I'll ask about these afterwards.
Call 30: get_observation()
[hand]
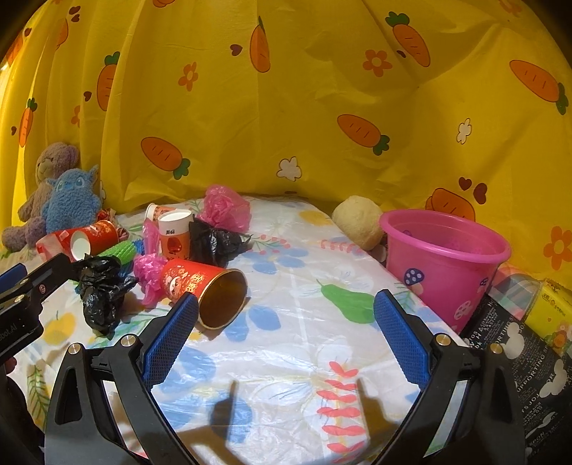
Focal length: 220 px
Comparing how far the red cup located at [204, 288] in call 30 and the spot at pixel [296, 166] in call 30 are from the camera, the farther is the spot at pixel [296, 166] in call 30.
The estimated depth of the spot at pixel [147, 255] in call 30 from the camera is 24cm.
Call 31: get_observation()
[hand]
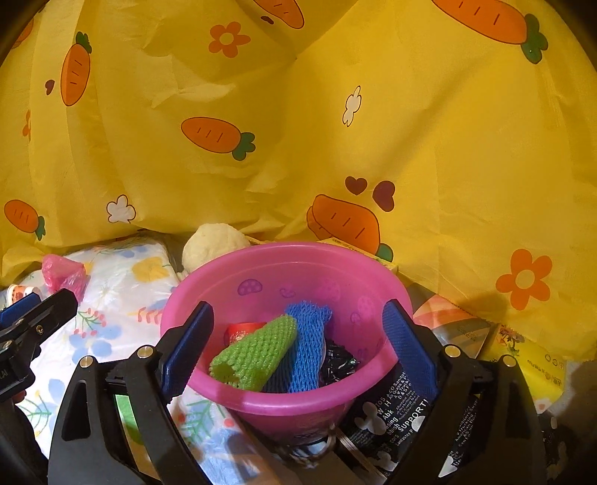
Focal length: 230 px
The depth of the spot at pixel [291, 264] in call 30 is 33cm.
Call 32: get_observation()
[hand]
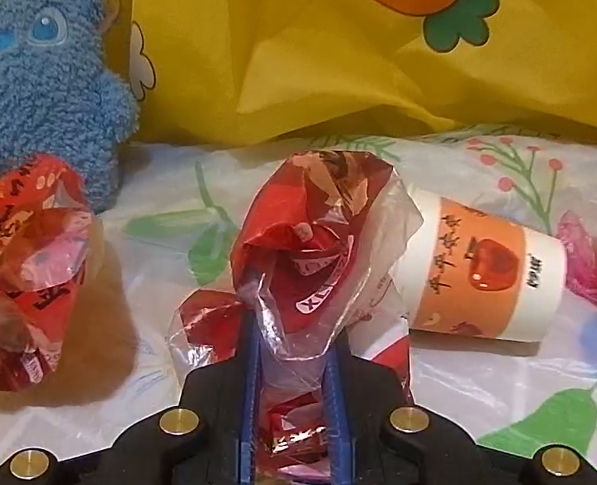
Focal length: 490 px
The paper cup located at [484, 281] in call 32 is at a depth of 20cm.
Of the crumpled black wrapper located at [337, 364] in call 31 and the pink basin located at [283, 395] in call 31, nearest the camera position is the pink basin.
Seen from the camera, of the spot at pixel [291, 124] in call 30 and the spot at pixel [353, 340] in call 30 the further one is the spot at pixel [291, 124] in call 30.
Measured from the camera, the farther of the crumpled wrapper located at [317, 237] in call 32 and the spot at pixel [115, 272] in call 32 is the spot at pixel [115, 272] in call 32.
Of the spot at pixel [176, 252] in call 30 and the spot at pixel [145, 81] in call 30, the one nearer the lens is the spot at pixel [176, 252] in call 30.
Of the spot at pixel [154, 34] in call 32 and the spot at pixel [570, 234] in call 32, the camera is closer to the spot at pixel [570, 234] in call 32.
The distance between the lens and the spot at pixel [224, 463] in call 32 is 7cm.
